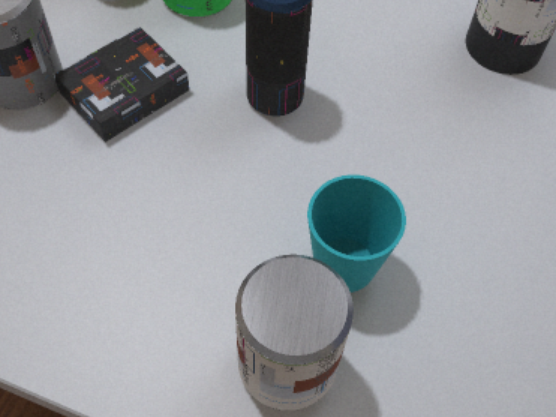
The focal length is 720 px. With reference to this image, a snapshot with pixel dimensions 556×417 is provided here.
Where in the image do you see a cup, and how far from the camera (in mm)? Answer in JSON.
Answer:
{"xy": [355, 227], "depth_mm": 578}

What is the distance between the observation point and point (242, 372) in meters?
0.509

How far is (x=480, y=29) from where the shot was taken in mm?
676

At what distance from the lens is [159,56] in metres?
0.658

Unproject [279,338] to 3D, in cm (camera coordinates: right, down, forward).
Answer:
(0.1, 7.9, 43.4)

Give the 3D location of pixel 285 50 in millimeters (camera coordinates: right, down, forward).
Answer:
(6, -127, 583)

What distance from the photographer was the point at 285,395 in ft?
1.591

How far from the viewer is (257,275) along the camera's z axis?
45.5 centimetres

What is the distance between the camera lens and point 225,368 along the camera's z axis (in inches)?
21.12

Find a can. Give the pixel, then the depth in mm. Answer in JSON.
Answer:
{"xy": [2, 32], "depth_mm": 572}

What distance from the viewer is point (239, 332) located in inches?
17.63

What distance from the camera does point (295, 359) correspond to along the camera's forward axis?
1.408 feet

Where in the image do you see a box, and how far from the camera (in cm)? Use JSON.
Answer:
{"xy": [122, 83], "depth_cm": 64.0}
